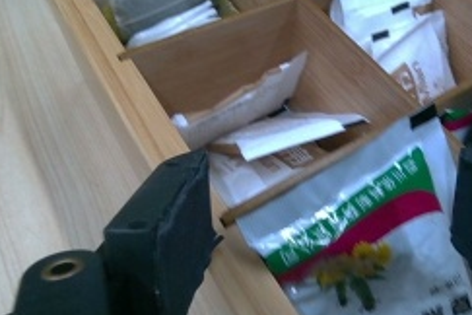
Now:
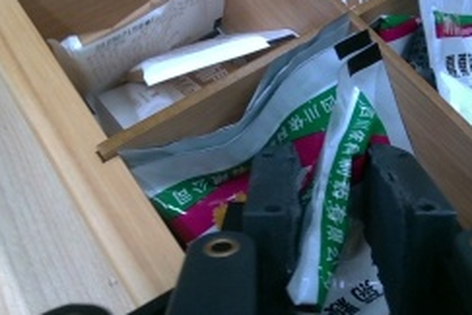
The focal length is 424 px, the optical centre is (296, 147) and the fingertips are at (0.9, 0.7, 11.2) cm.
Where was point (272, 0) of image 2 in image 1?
[345, 90]
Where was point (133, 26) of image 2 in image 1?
[228, 107]
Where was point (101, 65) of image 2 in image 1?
[196, 138]
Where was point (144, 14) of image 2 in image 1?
[238, 98]
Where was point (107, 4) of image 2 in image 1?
[204, 87]
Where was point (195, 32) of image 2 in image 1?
[269, 109]
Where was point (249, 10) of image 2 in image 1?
[320, 95]
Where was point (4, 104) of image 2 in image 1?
[97, 164]
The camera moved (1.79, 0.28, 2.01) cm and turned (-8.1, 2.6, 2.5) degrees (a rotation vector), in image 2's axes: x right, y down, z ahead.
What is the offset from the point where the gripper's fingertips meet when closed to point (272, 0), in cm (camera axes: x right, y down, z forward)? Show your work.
Same point in image 1: (345, 90)
Lens distortion: small
Corrected for the turn = (345, 90) rotated by (8.1, -2.6, -2.5) degrees = (323, 26)
Shift in x = 323 − 272 = 51 px
Pixels from centre = 323 − 296 = 27 px
Depth = (focal length × move right − pixels from centre × move ahead) / shift = (424 × 1.79 − 27 × 2.01) / 51 = (758.96 − 54.27) / 51 = 704.69 / 51 = 13.8 cm
Right of the camera = (x − centre x) × depth / focal length = (272 − 296) × 13.8 / 424 = -0.8 cm
Down from the camera = (y − centre y) × depth / focal length = (0 − 147) × 13.8 / 424 = -4.8 cm
From the fingertips = (right, down, depth) − fingertips = (-0.8, -4.8, 13.8) − (0.9, 0.7, 11.2) = (-1.7, -5.5, 2.6) cm
Between the fingers? no
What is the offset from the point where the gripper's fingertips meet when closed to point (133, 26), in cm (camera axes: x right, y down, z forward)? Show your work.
Same point in image 1: (228, 107)
Lens distortion: small
Corrected for the turn = (228, 107) rotated by (8.1, -2.6, -2.5) degrees = (203, 48)
Shift in x = 203 − 133 = 70 px
Pixels from centre = 203 − 296 = -93 px
Depth = (focal length × move right − pixels from centre × move ahead) / shift = (424 × 1.79 − (-93) × 2.01) / 70 = (758.96 − (-186.93)) / 70 = 945.89 / 70 = 13.5 cm
Right of the camera = (x − centre x) × depth / focal length = (133 − 296) × 13.5 / 424 = -5.2 cm
Down from the camera = (y − centre y) × depth / focal length = (26 − 147) × 13.5 / 424 = -3.9 cm
From the fingertips = (right, down, depth) − fingertips = (-5.2, -3.9, 13.5) − (0.9, 0.7, 11.2) = (-6.1, -4.6, 2.3) cm
Between the fingers? no
